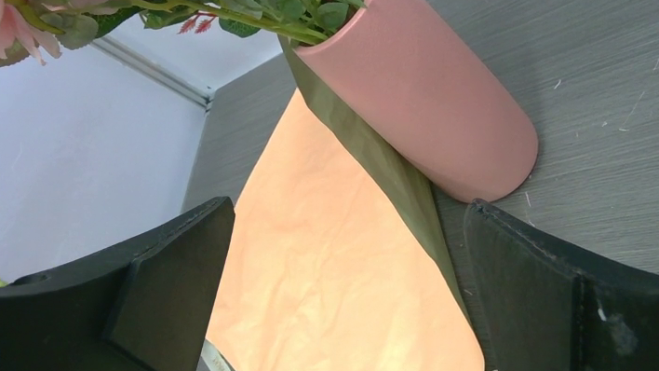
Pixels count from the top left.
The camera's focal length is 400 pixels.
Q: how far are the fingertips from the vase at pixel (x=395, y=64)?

15.6 centimeters

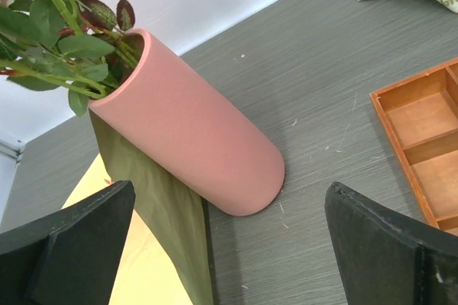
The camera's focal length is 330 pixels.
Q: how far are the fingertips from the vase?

17.3 centimeters

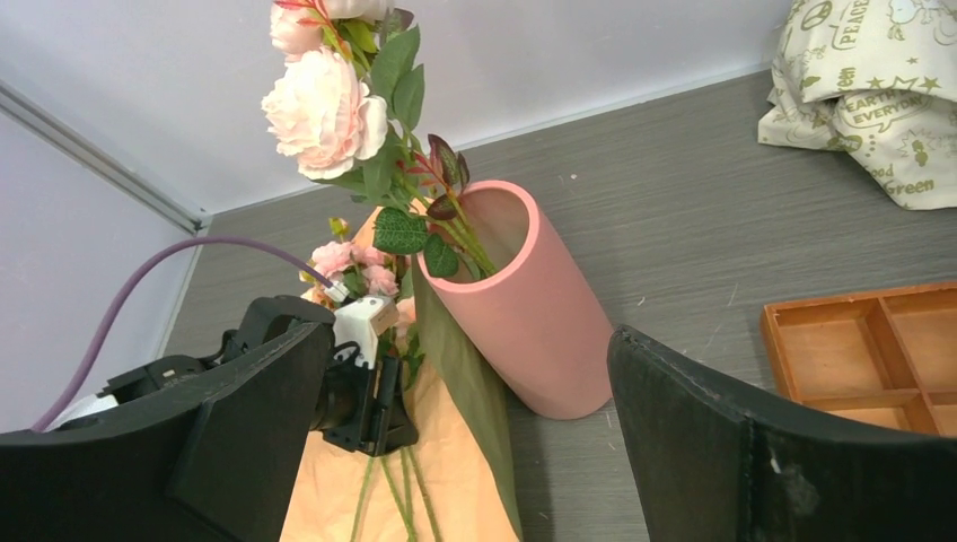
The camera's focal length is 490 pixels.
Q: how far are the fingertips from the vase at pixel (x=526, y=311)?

18.1 centimeters

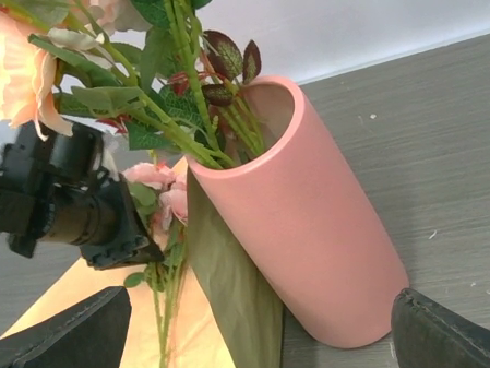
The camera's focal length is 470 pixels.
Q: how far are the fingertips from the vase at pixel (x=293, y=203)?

16.5 centimeters

